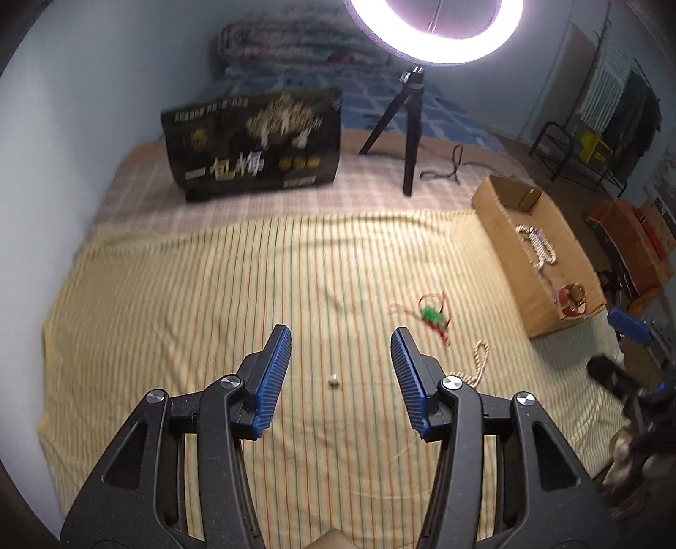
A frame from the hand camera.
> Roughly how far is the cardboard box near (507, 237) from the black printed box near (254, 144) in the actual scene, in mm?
361 mm.
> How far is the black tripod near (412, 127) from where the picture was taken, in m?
0.338 m.
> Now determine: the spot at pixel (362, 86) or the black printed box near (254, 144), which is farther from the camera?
The spot at pixel (362, 86).
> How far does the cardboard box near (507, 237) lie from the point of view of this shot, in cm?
30.0 cm.
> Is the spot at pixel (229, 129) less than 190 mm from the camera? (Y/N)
N.
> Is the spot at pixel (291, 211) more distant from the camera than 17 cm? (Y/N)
Y.
